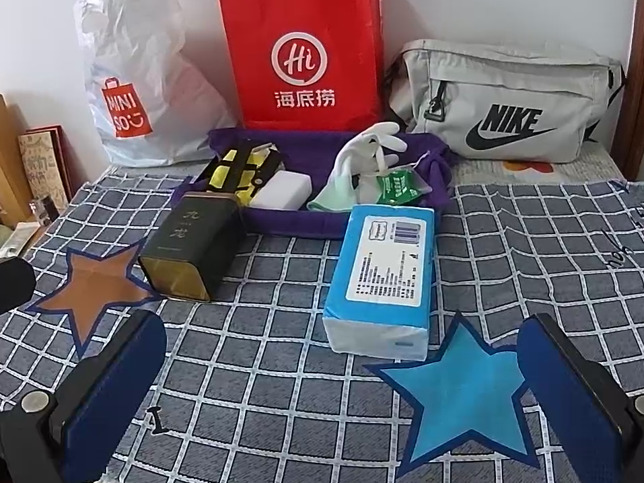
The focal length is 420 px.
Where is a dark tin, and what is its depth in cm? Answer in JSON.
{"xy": [192, 245], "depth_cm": 40.7}
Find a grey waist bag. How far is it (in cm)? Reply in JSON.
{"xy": [502, 101], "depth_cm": 56.7}
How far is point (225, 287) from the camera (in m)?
0.442
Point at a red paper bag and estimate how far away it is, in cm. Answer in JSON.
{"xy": [303, 54], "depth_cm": 59.0}
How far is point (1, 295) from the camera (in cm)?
11.1
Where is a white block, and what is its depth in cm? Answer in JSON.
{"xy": [281, 190], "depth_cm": 53.4}
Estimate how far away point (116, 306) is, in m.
0.415
